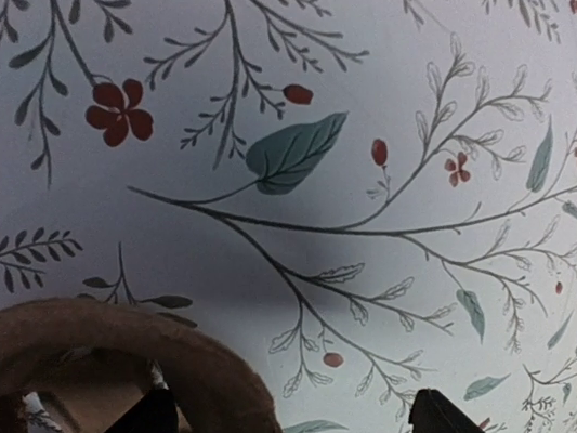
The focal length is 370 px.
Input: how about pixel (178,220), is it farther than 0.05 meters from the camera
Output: yes
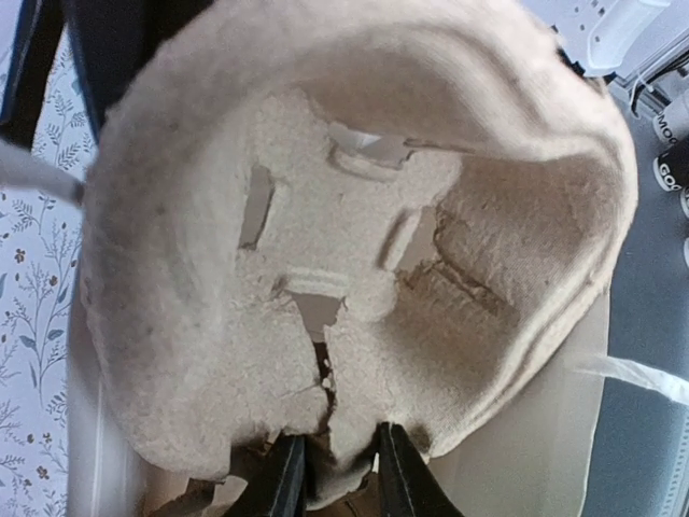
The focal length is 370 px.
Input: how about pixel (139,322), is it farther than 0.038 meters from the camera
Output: yes
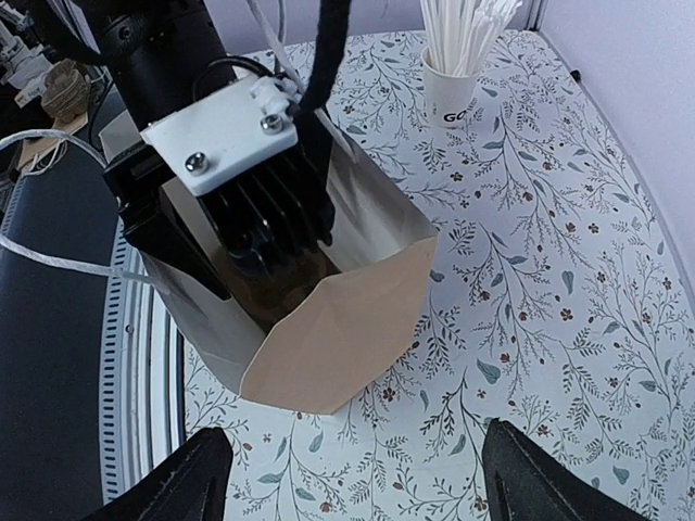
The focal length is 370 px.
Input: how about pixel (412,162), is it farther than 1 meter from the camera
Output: no
